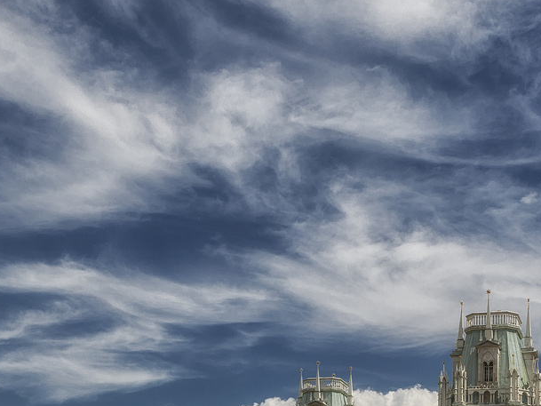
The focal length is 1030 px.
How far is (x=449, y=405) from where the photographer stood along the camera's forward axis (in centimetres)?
7425

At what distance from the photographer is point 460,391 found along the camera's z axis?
7381cm

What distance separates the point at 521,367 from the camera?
75470 mm

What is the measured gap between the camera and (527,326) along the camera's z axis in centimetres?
7789

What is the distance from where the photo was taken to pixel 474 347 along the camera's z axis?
75.9 metres

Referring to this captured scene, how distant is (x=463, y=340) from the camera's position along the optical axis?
76.9 meters
